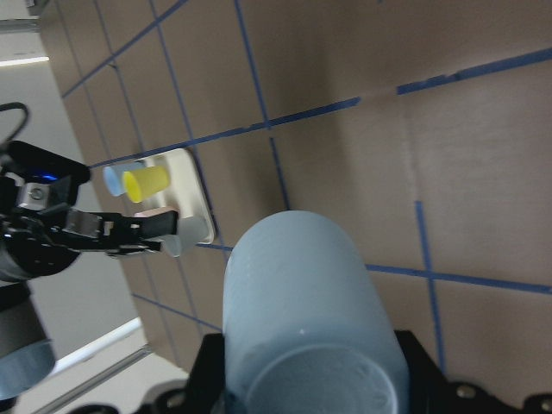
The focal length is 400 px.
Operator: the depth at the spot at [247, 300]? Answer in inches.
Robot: approximately 5.9 in
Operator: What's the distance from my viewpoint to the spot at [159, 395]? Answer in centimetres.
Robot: approximately 10.9 cm
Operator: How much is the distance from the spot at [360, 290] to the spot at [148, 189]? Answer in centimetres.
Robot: approximately 84.0 cm
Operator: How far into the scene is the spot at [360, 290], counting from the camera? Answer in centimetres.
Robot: approximately 14.4 cm
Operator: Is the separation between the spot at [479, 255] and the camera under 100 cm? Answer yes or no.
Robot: yes
